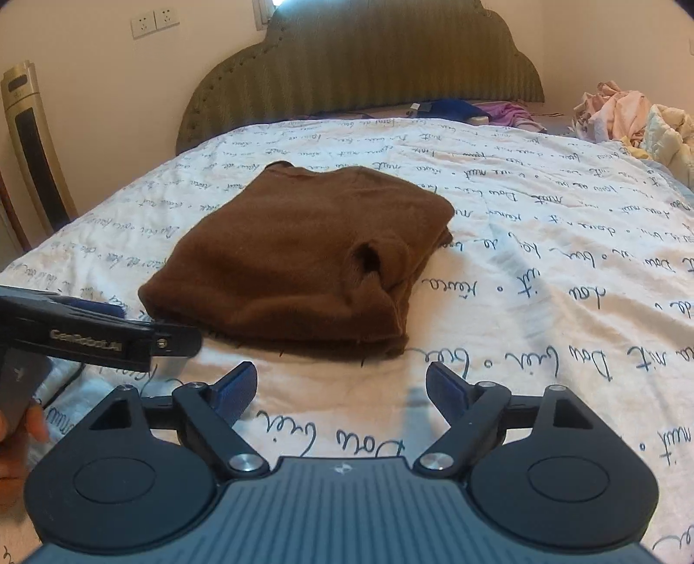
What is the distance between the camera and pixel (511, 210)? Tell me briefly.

The depth is 13 inches.

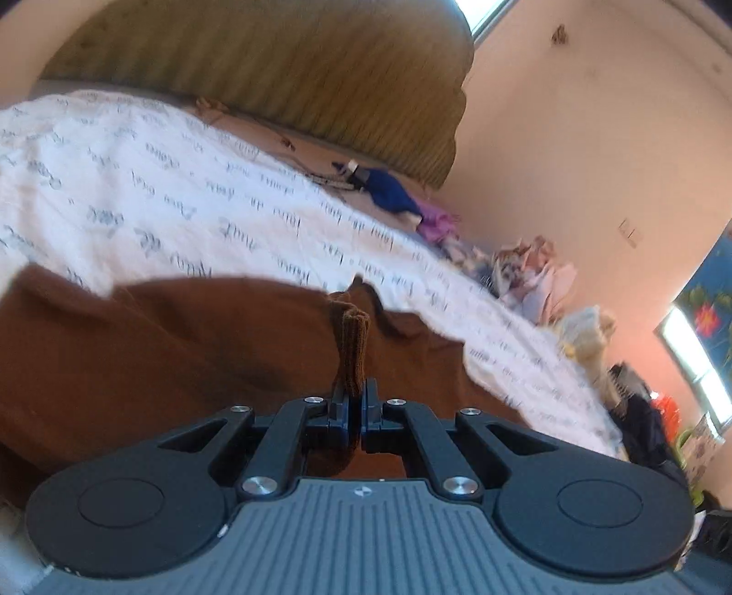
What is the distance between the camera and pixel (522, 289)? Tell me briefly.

The depth is 36 inches.

